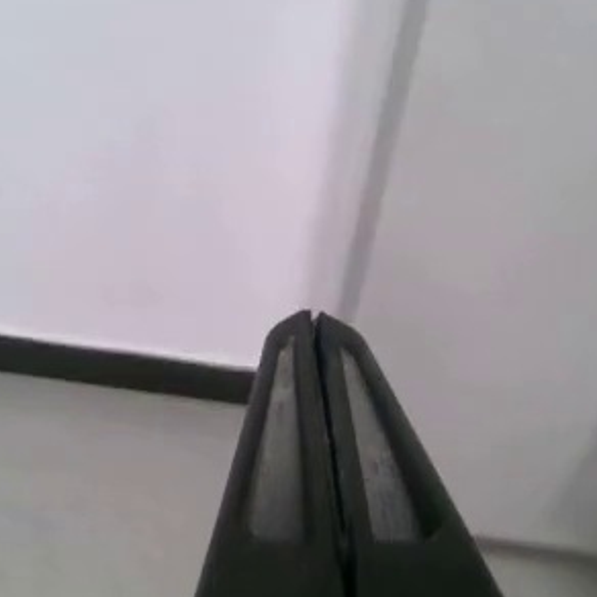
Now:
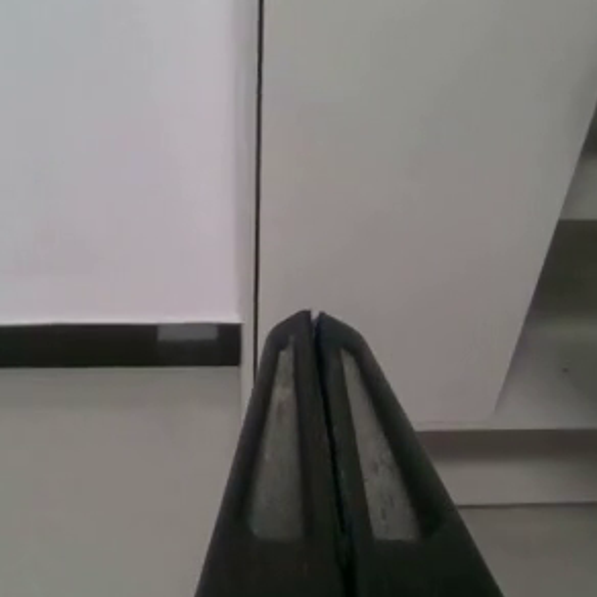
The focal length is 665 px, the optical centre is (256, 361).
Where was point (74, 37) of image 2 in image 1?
[185, 105]
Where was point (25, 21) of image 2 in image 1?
[140, 85]
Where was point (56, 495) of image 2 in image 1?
[106, 523]
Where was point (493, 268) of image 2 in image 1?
[559, 421]
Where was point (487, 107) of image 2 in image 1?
[583, 293]
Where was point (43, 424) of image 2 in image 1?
[102, 447]
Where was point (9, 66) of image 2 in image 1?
[118, 122]
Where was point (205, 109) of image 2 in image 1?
[301, 186]
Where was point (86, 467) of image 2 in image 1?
[137, 498]
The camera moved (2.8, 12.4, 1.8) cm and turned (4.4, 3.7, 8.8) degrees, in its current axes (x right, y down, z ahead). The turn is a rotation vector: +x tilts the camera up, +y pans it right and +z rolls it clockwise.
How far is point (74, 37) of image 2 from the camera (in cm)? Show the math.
Match in image 1: (185, 105)
Lens distortion: small
Without the rotation = (185, 105) rotated by (-4.4, -3.7, -8.8) degrees = (110, 176)
Disparity in y = 176 - 37 = 139 px
Pixels from centre = 176 - 361 = -185 px
Depth = (focal length × move down - pixels from centre × move ahead) / disparity = (665 × 12.4 - (-185) × 1.8) / 139 = (8246 - (-333)) / 139 = 8579 / 139 = 61.7 cm
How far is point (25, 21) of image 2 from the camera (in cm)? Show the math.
Match in image 1: (140, 85)
Lens distortion: small
Without the rotation = (140, 85) rotated by (-4.4, -3.7, -8.8) degrees = (62, 163)
Disparity in y = 163 - 21 = 142 px
Pixels from centre = 163 - 361 = -198 px
Depth = (focal length × move down - pixels from centre × move ahead) / disparity = (665 × 12.4 - (-198) × 1.8) / 142 = (8246 - (-356.4)) / 142 = 8602.4 / 142 = 60.6 cm
